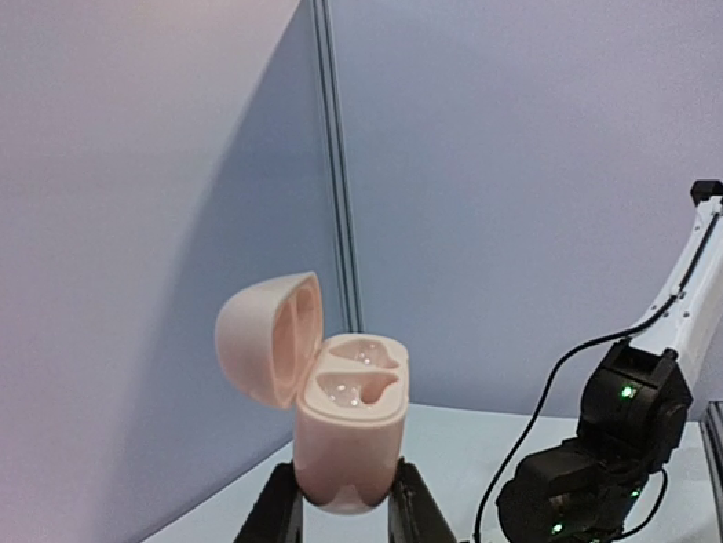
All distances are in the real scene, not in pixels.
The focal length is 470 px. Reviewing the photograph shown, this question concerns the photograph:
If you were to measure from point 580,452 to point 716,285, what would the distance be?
0.179 meters

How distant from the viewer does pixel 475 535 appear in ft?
1.289

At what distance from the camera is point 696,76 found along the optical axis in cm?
60.0

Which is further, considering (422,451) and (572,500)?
(422,451)

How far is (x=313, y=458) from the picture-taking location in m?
0.082

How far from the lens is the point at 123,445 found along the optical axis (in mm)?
533

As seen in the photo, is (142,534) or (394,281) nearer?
(142,534)

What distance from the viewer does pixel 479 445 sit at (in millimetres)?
733

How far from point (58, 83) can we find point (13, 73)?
62mm

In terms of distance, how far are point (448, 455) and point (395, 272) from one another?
39.0cm

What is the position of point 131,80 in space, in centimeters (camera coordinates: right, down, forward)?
(-30.5, -25.1, 53.6)

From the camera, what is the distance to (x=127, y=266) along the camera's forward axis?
549 mm

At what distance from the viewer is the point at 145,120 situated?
22.18 inches

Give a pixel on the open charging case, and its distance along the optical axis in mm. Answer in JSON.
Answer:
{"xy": [350, 414], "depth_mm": 81}

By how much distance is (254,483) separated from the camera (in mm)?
683

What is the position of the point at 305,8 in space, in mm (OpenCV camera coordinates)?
(-116, -553, 881)

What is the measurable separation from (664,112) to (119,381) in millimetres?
917
